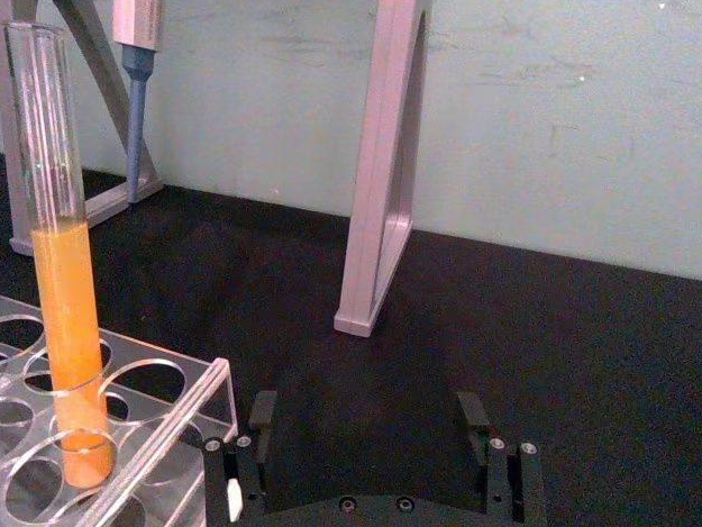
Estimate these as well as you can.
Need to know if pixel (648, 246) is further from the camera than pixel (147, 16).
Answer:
Yes
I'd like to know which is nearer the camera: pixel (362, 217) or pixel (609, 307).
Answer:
pixel (362, 217)
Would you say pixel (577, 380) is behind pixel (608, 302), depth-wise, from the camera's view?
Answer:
No
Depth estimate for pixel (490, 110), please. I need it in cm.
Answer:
37.7
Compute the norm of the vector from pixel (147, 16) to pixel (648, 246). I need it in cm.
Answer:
43.0
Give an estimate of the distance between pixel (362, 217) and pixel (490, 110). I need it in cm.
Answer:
18.1
